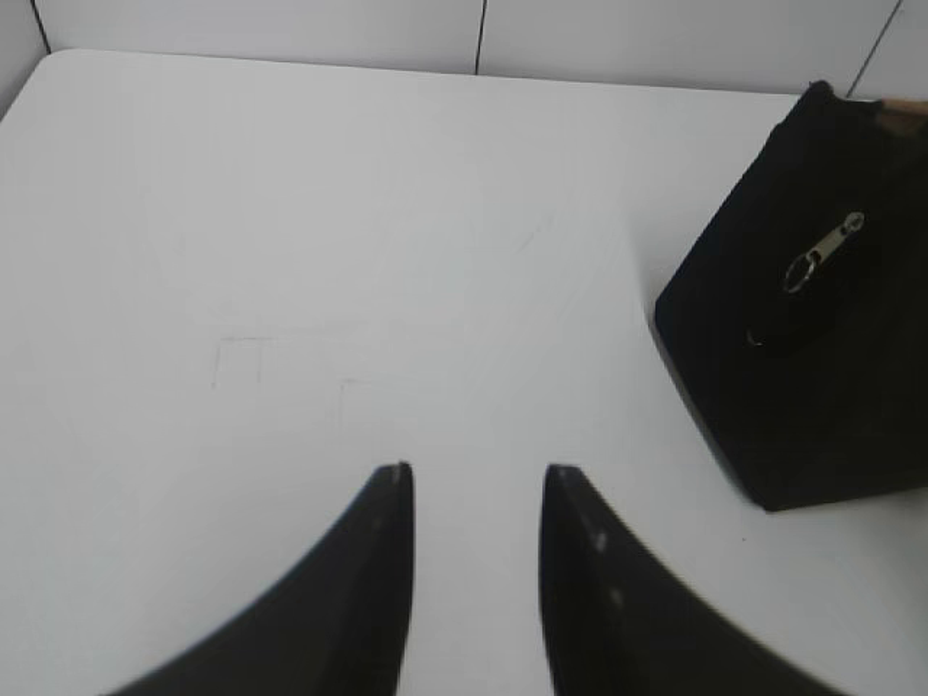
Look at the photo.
Prompt: In order to align with the silver zipper at x=821, y=253, should the arm translate left or right?
Response: right

Prompt: Quick check: fingertips to the silver zipper at x=821, y=253, along the approach axis, how far? No need to be exact.
Response: 20 cm

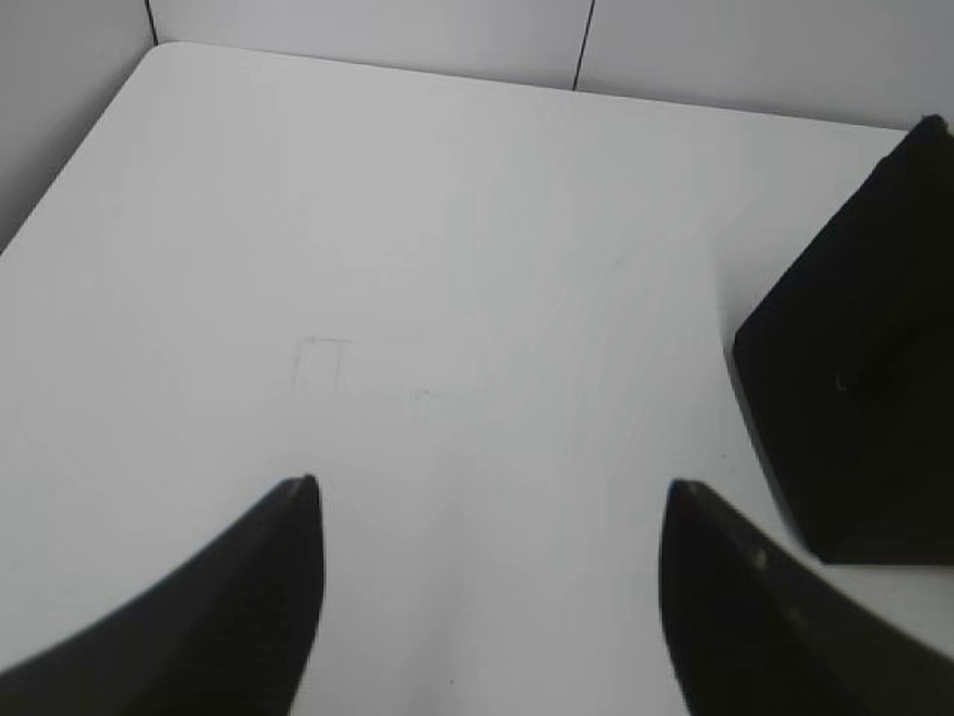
Prompt: In order to align with the bag at x=857, y=404, should the arm translate left or right?
Response: right

Prompt: Quick check: fingertips to the bag at x=857, y=404, along the approach axis, how far? No need to be exact.
Response: 18 cm

